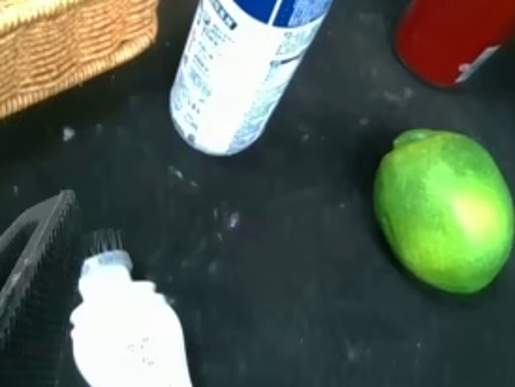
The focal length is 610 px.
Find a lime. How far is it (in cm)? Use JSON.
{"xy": [442, 196], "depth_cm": 27.7}
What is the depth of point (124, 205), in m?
0.288
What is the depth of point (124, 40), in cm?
30.9
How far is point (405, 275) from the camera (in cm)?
31.9
